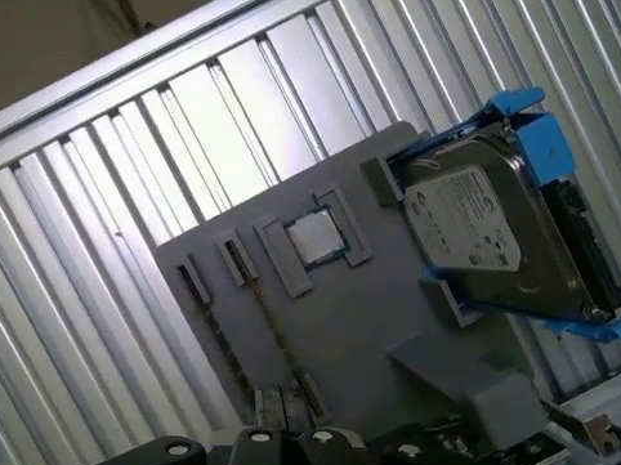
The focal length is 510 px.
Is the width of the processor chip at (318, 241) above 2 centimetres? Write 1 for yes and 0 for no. 1
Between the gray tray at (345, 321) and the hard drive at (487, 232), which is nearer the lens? The hard drive is closer.
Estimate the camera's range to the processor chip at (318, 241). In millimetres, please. I'd say 352 millimetres.
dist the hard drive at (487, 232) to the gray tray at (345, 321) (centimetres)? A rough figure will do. They're about 13 centimetres apart.
